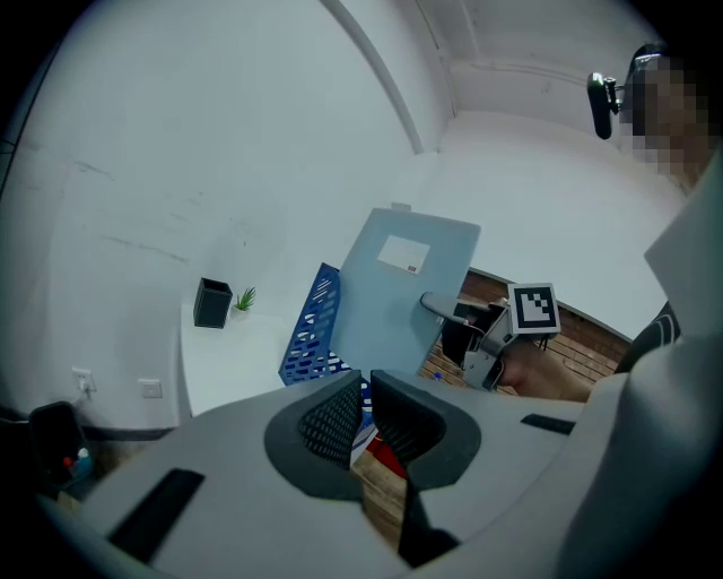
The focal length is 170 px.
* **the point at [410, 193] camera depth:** 0.988 m
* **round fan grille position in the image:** No round fan grille visible
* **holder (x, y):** [310, 331]
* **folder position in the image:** [399, 297]
